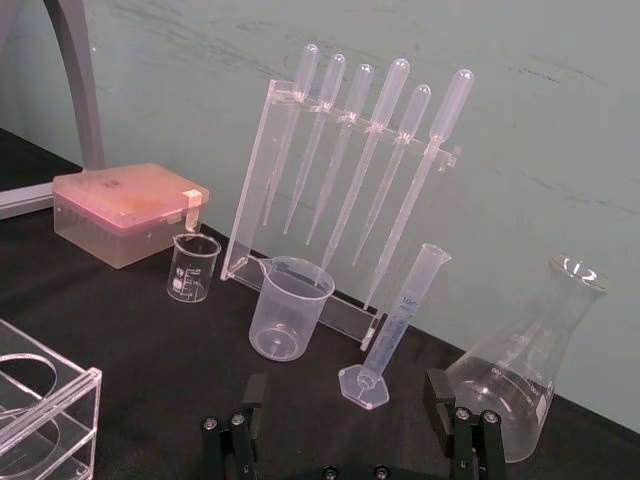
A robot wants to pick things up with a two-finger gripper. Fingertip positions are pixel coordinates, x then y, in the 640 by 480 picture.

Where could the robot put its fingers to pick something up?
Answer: [[235, 284], [339, 325]]

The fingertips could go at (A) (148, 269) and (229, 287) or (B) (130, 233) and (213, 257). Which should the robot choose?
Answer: A

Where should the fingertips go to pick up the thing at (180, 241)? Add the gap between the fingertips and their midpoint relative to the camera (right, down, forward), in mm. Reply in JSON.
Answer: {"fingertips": [[147, 260], [234, 288]], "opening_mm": 78, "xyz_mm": [-115, 24, 340]}

